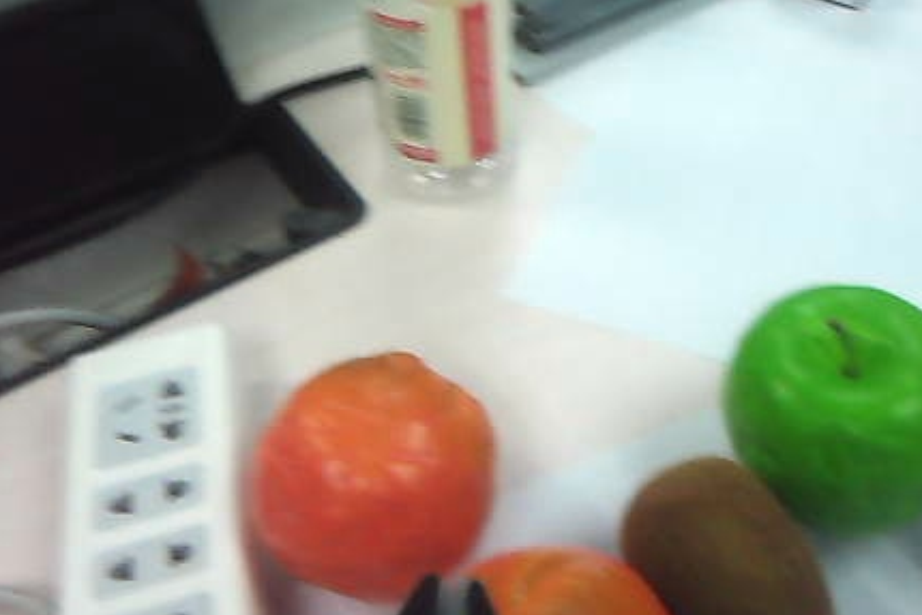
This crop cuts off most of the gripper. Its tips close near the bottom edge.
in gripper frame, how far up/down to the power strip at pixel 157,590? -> Move 16.2 centimeters down.
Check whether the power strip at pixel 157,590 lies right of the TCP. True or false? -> false
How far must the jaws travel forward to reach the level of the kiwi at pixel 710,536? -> 13.3 centimeters along the approach axis.
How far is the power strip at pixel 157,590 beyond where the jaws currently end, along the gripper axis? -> That'd be 13.3 centimeters.
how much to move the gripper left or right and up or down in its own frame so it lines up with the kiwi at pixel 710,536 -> It's 5.5 centimeters to the right and 13.7 centimeters down.
